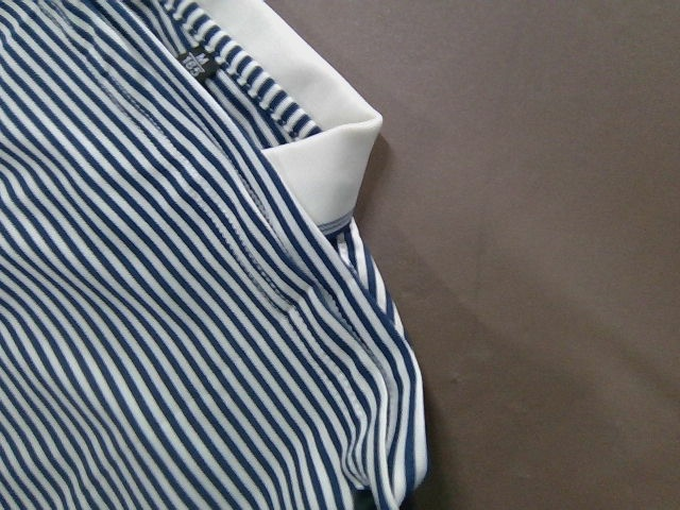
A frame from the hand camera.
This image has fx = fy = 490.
Question: Give me the width of the dark tag, please. Give it in m. Reply in plain English.
Answer: I'd put it at 0.012 m.

